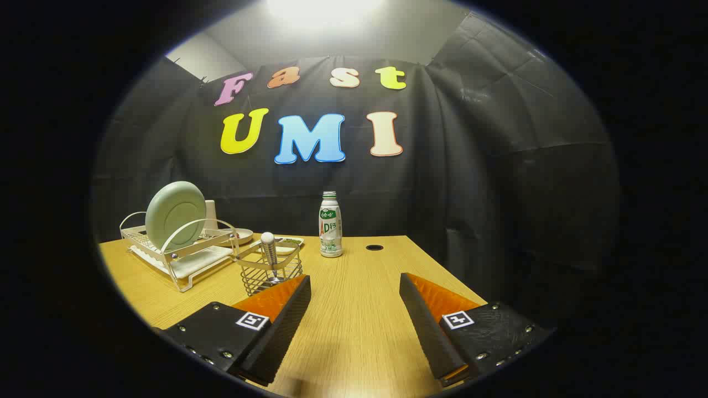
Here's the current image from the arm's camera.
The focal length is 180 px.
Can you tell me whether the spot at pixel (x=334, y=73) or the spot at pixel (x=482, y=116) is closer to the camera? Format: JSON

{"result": "spot at pixel (x=482, y=116)"}

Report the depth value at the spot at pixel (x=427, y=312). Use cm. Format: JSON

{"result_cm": 8.1}

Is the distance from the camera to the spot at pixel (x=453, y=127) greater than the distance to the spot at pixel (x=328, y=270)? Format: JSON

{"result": true}

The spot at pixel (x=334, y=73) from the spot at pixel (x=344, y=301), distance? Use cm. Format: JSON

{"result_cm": 128.9}

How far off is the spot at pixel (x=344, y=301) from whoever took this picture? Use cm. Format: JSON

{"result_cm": 25.9}

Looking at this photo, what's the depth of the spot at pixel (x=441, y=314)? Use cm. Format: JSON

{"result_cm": 7.7}

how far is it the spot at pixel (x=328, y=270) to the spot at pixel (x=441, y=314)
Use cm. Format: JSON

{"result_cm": 35.7}

